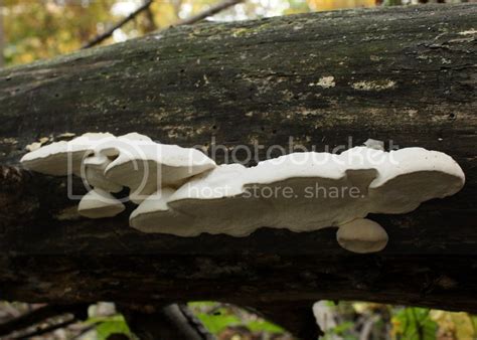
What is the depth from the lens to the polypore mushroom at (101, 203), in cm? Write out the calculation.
Edges: (77, 207), (124, 207)
Physical size across the view ≈ 3.1 cm
Size in pixels = 124 − 77 = 47 px
Focal length ≈ 1120 px
Depth = focal length × physical size / size in pixels = 1120 × 3.1 / 47 = 73.9 cm
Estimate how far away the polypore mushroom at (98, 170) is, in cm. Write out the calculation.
Edges: (85, 158), (122, 189)
Physical size across the view ≈ 3.1 cm
Size in pixels = √((122 − 85)² + (189 − 158)²) = 48 px
Depth = focal length × physical size / size in pixels = 1120 × 3.1 / 48 = 72.3 cm
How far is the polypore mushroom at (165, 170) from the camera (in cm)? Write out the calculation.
Edges: (104, 144), (215, 166)
Physical size across the view ≈ 6.9 cm
Size in pixels = √((215 − 104)² + (166 − 144)²) = 113 px
Depth = focal length × physical size / size in pixels = 1120 × 6.9 / 113 = 68.4 cm
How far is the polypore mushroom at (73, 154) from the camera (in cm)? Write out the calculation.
Edges: (21, 163), (115, 137)
Physical size across the view ≈ 6.4 cm
Size in pixels = √((115 − 21)² + (163 − 137)²) = 98 px
Depth = focal length × physical size / size in pixels = 1120 × 6.4 / 98 = 73.1 cm
